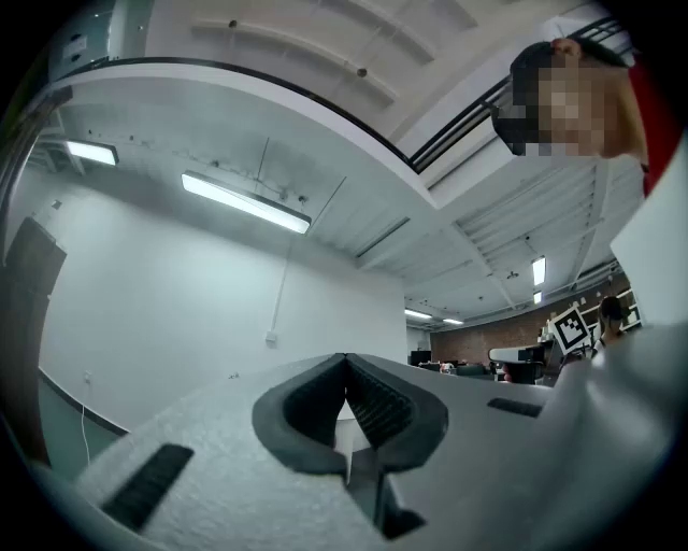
Using depth, how far is the spot at pixel column 478, row 272 from the spot at pixel column 361, row 198 in metres?
2.55 meters

Which one's further back, the spot at pixel column 470, row 281 or the spot at pixel column 221, row 163?
the spot at pixel column 470, row 281

Distance, the spot at pixel column 433, row 288 to the spot at pixel column 470, row 281 in metres?
0.78 meters

